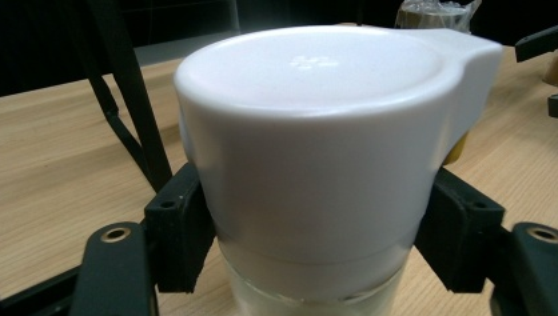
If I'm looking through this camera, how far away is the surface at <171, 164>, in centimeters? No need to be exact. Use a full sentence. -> Relative to the camera, the surface at <171, 164> sits at a depth of 26 cm.
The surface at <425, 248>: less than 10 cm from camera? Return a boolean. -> True
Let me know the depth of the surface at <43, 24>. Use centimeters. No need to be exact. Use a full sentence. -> The camera is separated from the surface at <43, 24> by 156 cm.
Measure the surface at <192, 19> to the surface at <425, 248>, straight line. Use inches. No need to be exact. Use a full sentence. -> The straight-line distance between the surface at <192, 19> and the surface at <425, 248> is 82 in.
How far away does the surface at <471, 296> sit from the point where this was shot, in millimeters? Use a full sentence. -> The surface at <471, 296> appears at a camera distance of 149 mm.
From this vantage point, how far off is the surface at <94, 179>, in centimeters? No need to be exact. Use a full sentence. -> The z-distance from the camera to the surface at <94, 179> is 24 cm.
